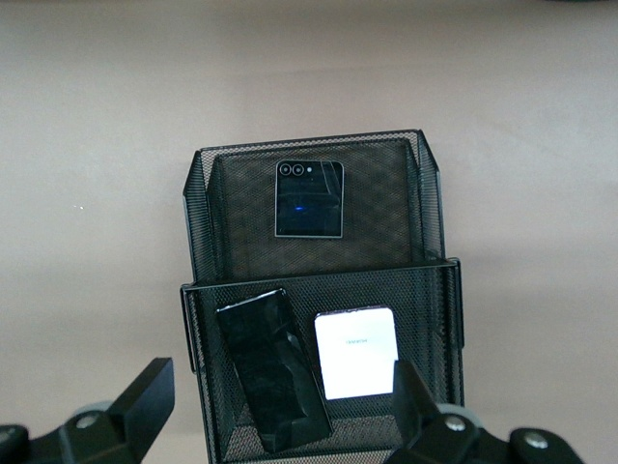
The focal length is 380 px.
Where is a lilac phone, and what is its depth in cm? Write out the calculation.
Position in the image: (356, 353)
Edge pixels: (353, 310), (363, 396)
Span in the image = sqrt((363 - 353)**2 + (396 - 310)**2) = 87 px
Physical span ~ 8.4 cm
Distance from the camera = focal length * physical span / span in the image = 380 * 8.4 / 87 = 36.7 cm
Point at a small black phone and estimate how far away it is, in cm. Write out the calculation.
Position in the image: (309, 198)
Edge pixels: (309, 161), (309, 237)
Span in the image = 237 - 161 = 76 px
Physical span ~ 8.0 cm
Distance from the camera = focal length * physical span / span in the image = 380 * 8.0 / 76 = 40.0 cm
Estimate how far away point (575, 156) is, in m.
0.469
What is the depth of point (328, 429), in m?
0.366
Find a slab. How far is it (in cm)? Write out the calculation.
Position in the image: (272, 367)
Edge pixels: (242, 383), (307, 361)
Span in the image = sqrt((307 - 242)**2 + (383 - 361)**2) = 69 px
Physical span ~ 6.7 cm
Distance from the camera = focal length * physical span / span in the image = 380 * 6.7 / 69 = 36.9 cm
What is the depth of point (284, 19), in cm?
45.8
